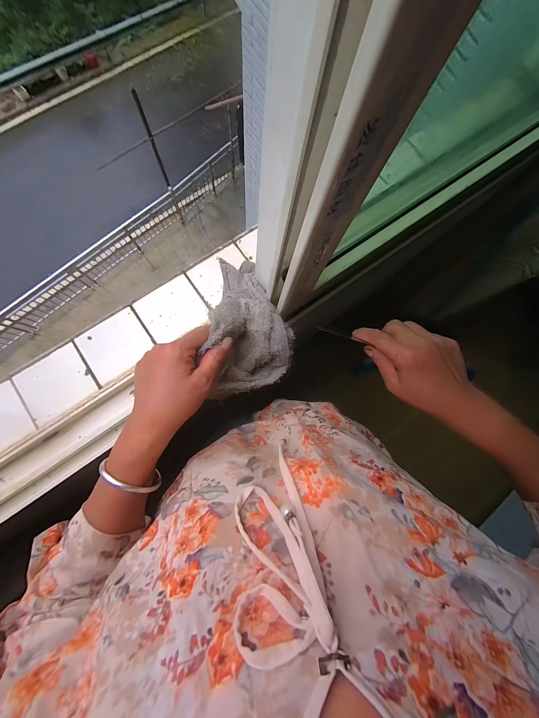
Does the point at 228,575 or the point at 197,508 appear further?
the point at 197,508

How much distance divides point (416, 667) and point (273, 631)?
0.071 meters

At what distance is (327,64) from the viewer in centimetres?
10.5

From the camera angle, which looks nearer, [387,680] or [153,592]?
[387,680]

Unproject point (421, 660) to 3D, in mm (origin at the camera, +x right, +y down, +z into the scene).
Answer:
(74, 148, 122)

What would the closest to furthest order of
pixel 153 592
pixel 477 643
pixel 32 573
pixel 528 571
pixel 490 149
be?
1. pixel 477 643
2. pixel 153 592
3. pixel 528 571
4. pixel 32 573
5. pixel 490 149

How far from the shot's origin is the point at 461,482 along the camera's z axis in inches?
38.52

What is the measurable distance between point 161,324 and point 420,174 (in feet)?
1.543

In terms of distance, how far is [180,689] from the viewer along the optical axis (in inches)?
4.96

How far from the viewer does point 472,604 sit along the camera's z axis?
5.98 inches

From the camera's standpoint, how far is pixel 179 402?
0.241 meters

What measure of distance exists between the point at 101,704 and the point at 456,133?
84.4 centimetres

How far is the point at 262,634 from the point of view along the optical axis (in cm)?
13.9

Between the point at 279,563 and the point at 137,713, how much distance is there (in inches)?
3.73

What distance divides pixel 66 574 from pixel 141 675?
0.534 feet

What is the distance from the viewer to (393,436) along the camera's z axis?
4.023ft

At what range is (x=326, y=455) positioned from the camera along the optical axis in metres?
0.242

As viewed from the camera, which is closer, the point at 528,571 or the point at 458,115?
the point at 528,571

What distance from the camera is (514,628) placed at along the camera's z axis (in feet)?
0.473

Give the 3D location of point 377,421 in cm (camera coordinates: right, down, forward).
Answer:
(55.0, 31.7, 127.3)

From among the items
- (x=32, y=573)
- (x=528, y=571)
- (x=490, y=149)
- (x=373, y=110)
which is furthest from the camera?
(x=490, y=149)

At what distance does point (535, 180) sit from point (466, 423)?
0.666 meters

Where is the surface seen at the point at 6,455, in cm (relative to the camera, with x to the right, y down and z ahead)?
(-36.4, 13.3, 34.6)
